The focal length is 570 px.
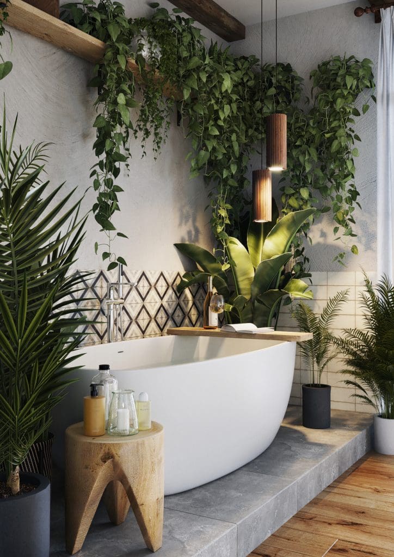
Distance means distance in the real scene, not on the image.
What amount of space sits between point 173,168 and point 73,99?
1.11 meters

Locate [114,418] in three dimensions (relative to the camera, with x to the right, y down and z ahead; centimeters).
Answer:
(-31, 52, 211)

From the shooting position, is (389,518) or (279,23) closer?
(389,518)

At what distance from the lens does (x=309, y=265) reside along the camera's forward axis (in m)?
4.63

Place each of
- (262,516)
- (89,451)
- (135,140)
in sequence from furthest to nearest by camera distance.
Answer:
(135,140), (262,516), (89,451)

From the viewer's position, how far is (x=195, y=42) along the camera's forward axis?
377cm

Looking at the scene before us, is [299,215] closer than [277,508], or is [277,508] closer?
[277,508]

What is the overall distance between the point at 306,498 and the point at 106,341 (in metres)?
1.49

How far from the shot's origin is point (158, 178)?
4109mm

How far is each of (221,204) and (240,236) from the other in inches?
20.4

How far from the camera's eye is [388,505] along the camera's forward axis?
2977 mm

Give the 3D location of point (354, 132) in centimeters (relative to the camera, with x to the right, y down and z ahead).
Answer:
(122, -114, 441)

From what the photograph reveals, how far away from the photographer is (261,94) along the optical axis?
457cm

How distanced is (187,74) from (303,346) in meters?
2.05

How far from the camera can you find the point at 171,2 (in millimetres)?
4180

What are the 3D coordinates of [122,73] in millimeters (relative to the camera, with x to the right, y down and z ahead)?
(-433, -1188, 3285)

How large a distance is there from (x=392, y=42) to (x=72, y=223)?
2.81 meters

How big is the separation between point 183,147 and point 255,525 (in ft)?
9.47

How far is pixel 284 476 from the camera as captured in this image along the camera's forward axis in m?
2.86

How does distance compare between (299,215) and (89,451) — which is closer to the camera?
(89,451)

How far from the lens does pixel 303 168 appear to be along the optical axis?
4434 mm

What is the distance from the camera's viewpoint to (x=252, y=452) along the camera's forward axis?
3010 mm

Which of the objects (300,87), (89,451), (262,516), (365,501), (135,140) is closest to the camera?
(89,451)
